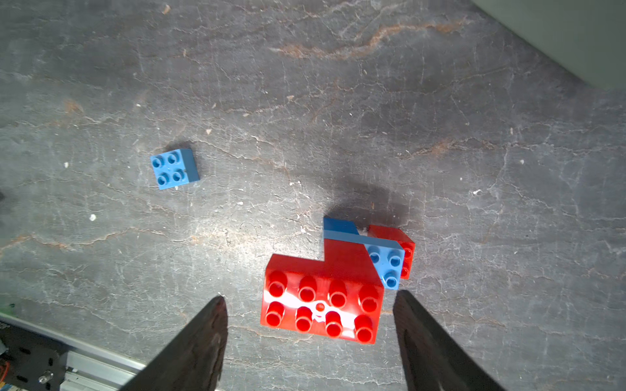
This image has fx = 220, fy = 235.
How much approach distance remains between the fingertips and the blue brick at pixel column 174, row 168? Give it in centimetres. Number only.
13.5

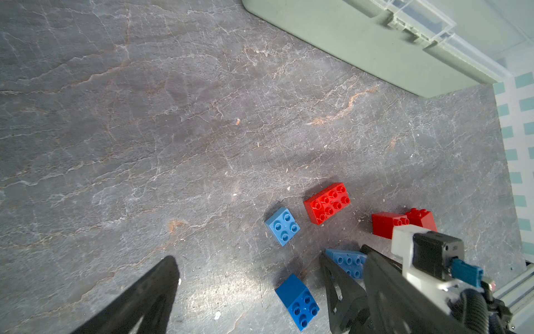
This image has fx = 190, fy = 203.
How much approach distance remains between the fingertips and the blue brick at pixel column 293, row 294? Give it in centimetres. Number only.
7.2

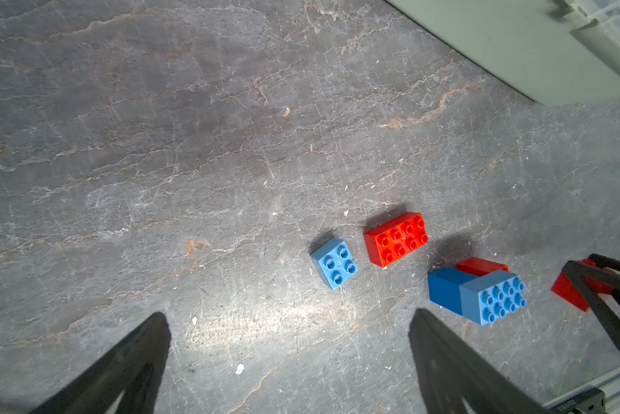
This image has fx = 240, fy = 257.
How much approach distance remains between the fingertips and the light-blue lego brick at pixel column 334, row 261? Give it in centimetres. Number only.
10.5

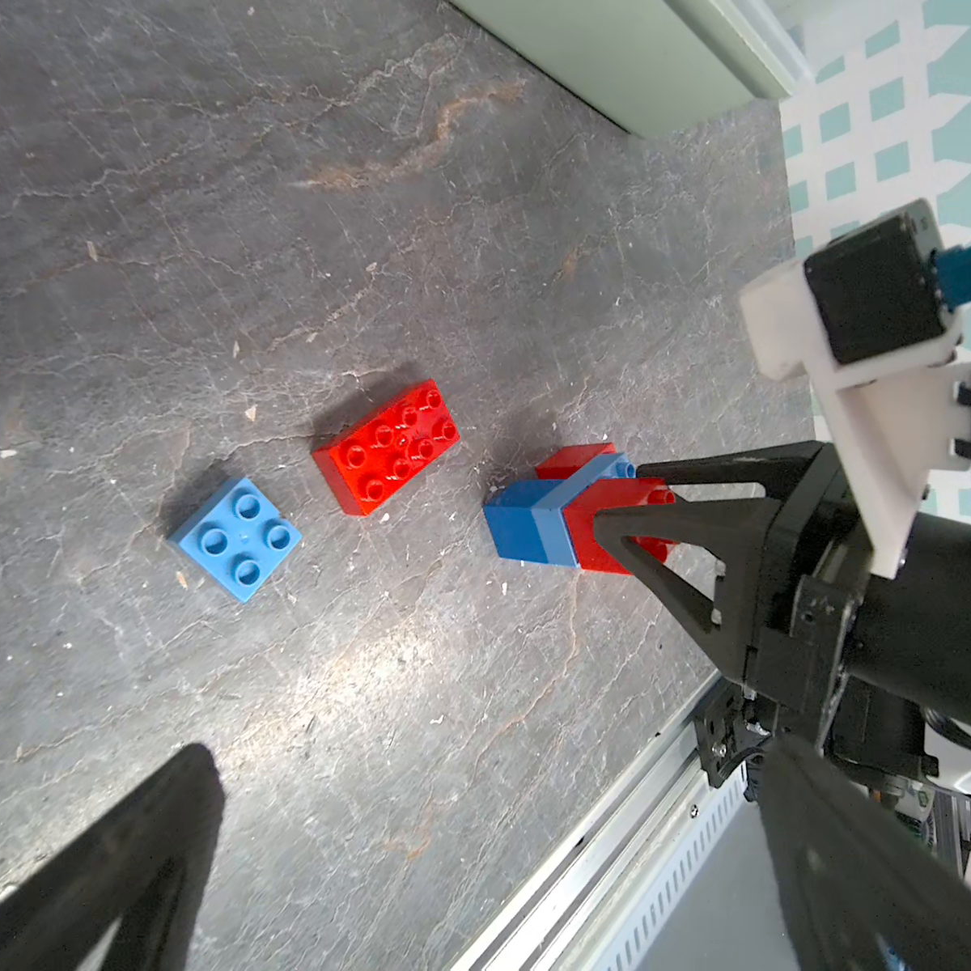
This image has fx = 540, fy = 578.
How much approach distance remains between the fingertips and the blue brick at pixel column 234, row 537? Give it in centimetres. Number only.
10.4

